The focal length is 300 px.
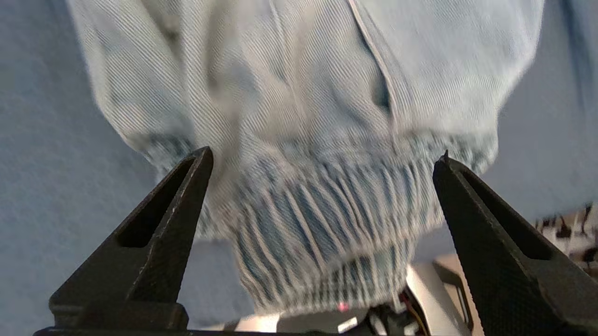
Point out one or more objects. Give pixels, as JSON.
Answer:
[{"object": "waistband", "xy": [322, 219]}]

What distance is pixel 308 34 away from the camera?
5.73 inches

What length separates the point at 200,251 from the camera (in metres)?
0.193

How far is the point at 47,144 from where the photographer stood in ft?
0.534

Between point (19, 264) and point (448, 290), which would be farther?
point (448, 290)

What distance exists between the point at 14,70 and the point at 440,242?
28.8 cm

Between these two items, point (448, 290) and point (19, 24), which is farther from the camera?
point (448, 290)

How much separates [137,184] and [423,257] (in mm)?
210

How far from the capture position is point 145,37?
13.5 centimetres

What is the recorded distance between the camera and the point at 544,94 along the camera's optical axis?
275 mm

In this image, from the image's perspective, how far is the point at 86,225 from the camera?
170 millimetres

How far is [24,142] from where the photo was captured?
0.160 meters

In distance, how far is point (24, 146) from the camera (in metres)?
0.160

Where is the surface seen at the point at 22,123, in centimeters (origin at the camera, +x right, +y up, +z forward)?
(-14.8, 2.6, 15.9)

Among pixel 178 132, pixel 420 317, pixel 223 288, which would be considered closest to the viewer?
pixel 178 132

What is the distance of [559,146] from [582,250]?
124.0 cm

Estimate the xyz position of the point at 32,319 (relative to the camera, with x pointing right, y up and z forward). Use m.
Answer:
(-0.150, -0.082, 0.166)

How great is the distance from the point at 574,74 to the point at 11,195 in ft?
1.452
